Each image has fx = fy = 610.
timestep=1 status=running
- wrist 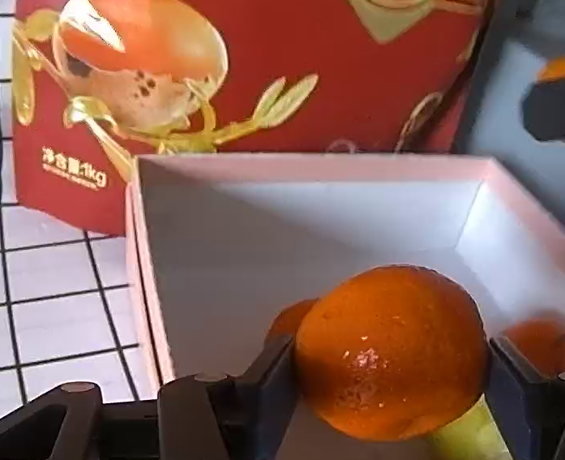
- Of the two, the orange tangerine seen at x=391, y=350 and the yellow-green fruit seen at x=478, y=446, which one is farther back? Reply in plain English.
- Of the orange tangerine seen at x=391, y=350 and the yellow-green fruit seen at x=478, y=446, the one farther from the camera is the yellow-green fruit.
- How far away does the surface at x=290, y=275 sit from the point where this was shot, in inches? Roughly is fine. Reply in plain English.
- The surface at x=290, y=275 sits 12 inches from the camera.
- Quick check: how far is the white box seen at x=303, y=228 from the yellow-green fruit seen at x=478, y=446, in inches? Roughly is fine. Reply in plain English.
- The yellow-green fruit seen at x=478, y=446 lies at a distance from the white box seen at x=303, y=228 of about 6 inches.
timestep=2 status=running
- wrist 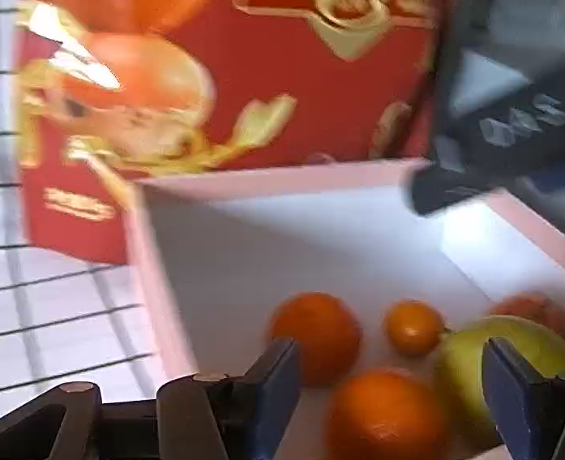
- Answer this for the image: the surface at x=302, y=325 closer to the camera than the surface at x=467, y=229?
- Yes.
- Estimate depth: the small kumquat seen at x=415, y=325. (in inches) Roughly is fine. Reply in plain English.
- Measured from the camera, the small kumquat seen at x=415, y=325 is 11 inches away.
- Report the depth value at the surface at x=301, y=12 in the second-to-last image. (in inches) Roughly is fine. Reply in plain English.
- Looking through the camera, the surface at x=301, y=12 in the second-to-last image is about 10 inches away.
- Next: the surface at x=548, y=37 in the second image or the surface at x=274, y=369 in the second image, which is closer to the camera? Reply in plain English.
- From the camera's viewpoint, the closer of the surface at x=548, y=37 in the second image and the surface at x=274, y=369 in the second image is the surface at x=274, y=369 in the second image.
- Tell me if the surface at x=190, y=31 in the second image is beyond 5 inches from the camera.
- Yes.
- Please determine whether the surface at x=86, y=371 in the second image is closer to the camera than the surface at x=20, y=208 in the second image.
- Yes.
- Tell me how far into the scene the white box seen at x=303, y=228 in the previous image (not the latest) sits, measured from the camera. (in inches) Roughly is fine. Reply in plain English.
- Measured from the camera, the white box seen at x=303, y=228 in the previous image (not the latest) is 12 inches away.
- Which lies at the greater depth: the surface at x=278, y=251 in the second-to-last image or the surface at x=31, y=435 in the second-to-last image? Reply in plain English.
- Checking the surface at x=278, y=251 in the second-to-last image against the surface at x=31, y=435 in the second-to-last image, the farther from the camera turns out to be the surface at x=278, y=251 in the second-to-last image.
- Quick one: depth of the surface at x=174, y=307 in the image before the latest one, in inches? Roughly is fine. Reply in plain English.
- The surface at x=174, y=307 in the image before the latest one has a depth from the camera of 11 inches.
